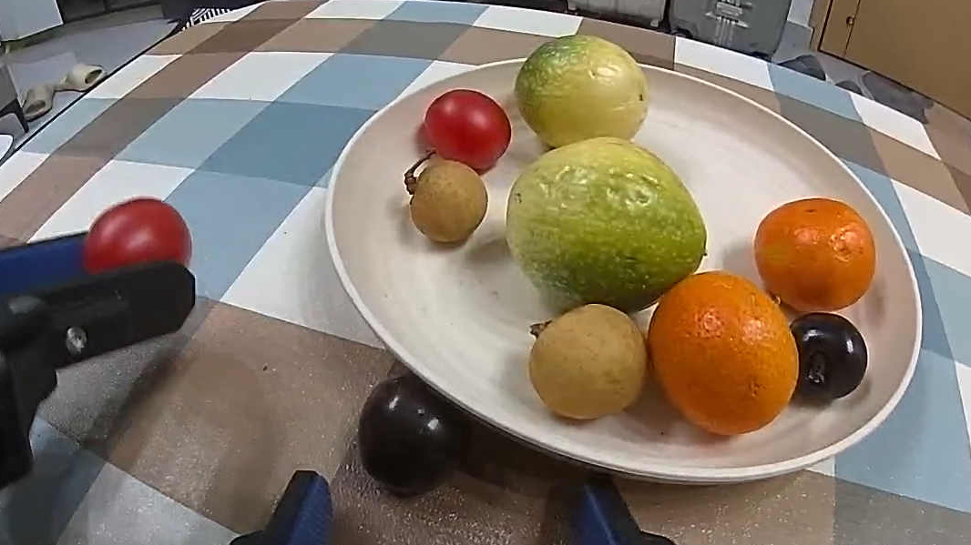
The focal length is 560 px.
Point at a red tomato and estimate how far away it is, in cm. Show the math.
Pixel: (466, 126)
Opposite edges: (427, 111), (509, 144)
Apparent size = sqrt((509 - 427)^2 + (144 - 111)^2) = 88 px
Physical size: about 3.2 cm
Depth = focal length * physical size / apparent size = 560 * 3.2 / 88 = 20.4 cm
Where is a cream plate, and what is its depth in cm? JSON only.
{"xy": [456, 315], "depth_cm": 16.1}
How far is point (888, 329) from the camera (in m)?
0.135
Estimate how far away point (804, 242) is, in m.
0.138
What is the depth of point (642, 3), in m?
1.293
